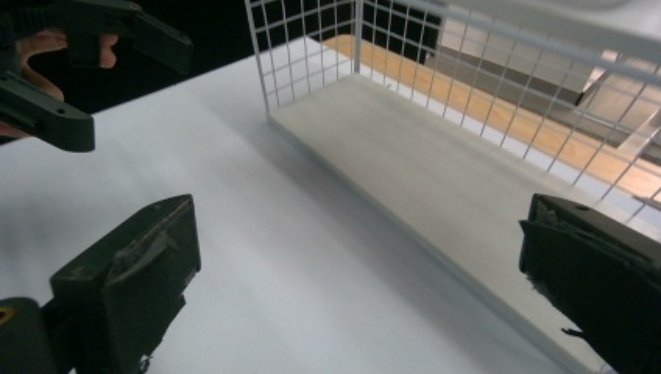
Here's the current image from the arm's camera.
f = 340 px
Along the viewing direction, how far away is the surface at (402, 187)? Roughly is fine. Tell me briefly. The camera sees the surface at (402, 187) at a depth of 33cm.
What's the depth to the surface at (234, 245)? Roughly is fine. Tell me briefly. Measured from the camera, the surface at (234, 245) is 31cm away.
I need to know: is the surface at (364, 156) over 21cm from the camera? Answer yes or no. Yes.
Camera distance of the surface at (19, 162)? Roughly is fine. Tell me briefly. The range from the camera to the surface at (19, 162) is 39cm.
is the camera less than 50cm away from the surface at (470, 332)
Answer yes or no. Yes.
